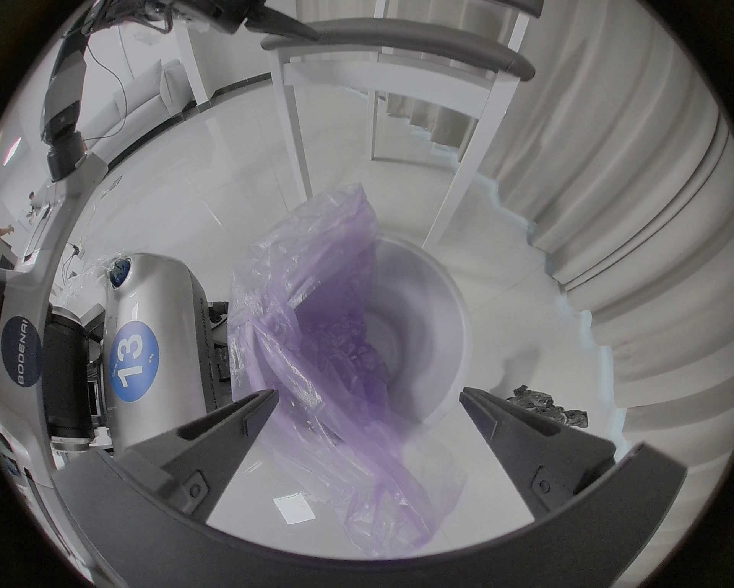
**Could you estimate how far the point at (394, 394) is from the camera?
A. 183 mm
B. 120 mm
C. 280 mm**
C. 280 mm

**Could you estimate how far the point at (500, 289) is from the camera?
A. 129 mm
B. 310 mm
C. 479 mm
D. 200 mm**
C. 479 mm

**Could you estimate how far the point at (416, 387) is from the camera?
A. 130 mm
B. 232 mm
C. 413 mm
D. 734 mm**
B. 232 mm

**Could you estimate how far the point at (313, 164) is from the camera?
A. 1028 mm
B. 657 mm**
B. 657 mm

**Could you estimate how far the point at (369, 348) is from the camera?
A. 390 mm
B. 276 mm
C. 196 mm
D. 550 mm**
A. 390 mm

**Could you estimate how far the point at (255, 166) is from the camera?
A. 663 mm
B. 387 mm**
A. 663 mm

